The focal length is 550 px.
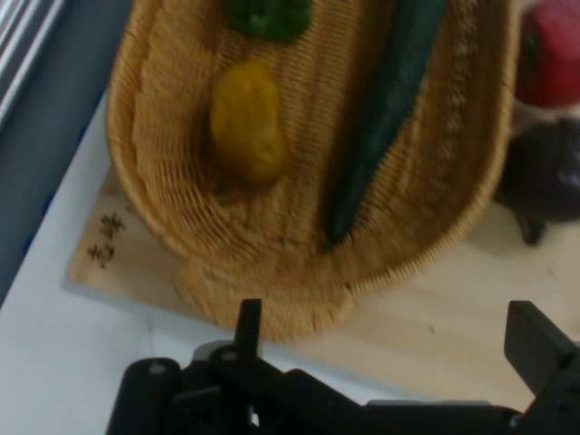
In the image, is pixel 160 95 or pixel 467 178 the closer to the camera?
pixel 467 178

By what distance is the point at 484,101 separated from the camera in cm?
37.9

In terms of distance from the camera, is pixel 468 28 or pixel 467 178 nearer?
pixel 467 178

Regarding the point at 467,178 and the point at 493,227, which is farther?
the point at 493,227

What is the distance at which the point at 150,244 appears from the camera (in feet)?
1.370

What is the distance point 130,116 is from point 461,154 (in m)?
0.235

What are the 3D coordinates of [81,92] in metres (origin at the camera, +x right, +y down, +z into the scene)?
(-0.272, -0.161, 0.718)

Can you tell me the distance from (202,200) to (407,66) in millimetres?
177

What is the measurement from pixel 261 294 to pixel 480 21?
0.841ft

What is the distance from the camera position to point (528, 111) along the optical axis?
43.3 cm

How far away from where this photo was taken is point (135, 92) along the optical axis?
0.394m

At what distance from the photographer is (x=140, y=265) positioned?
0.413 m

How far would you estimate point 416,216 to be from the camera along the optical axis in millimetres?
396

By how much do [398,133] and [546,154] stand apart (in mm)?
97

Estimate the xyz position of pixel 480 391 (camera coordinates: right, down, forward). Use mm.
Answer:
(132, 122, 384)

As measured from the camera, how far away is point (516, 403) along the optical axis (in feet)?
1.252

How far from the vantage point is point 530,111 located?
0.433 meters

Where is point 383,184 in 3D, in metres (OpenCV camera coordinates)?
(0.071, -0.025, 0.418)

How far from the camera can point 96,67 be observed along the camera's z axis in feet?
2.386

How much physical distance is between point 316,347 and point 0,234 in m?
0.444

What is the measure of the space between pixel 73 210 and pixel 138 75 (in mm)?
124
